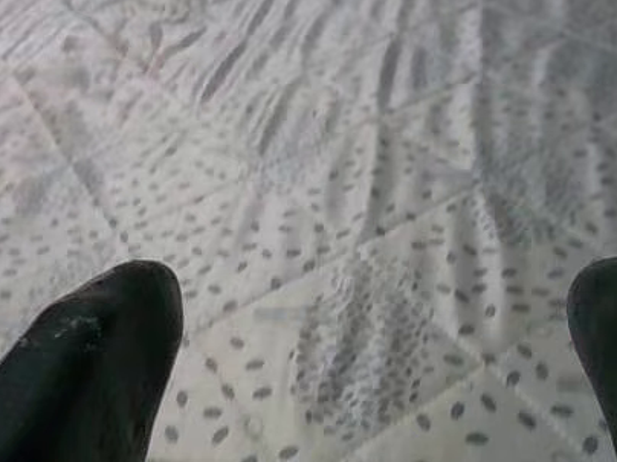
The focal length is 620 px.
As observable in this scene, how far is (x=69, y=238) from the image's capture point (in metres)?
0.385

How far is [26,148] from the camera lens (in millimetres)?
476

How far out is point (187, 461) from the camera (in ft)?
0.854

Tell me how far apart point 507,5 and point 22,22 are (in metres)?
0.497

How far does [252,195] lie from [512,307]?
174 mm

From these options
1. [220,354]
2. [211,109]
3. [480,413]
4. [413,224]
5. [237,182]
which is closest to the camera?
[480,413]

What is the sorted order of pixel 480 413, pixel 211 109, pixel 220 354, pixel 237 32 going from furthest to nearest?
pixel 237 32 > pixel 211 109 > pixel 220 354 > pixel 480 413

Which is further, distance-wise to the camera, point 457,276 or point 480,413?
point 457,276

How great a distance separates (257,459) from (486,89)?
1.047ft

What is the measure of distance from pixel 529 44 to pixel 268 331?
34.1cm

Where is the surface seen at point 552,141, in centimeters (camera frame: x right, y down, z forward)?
(15.7, -5.8, 39.4)

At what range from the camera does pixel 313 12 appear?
59.5 cm

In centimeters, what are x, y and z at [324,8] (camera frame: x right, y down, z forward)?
(1.6, -21.3, 60.1)

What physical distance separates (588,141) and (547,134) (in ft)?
0.084

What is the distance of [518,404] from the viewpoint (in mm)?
256

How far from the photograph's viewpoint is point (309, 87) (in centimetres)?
48.5

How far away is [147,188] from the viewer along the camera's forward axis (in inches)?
16.27

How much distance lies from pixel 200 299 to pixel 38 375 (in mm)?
266

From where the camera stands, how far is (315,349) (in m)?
0.292

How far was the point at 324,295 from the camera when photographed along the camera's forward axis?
318 millimetres

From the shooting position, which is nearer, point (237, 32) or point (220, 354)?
point (220, 354)

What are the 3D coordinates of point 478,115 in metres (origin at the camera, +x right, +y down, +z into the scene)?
(0.118, -0.080, 0.427)

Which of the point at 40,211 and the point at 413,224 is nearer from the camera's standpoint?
the point at 413,224
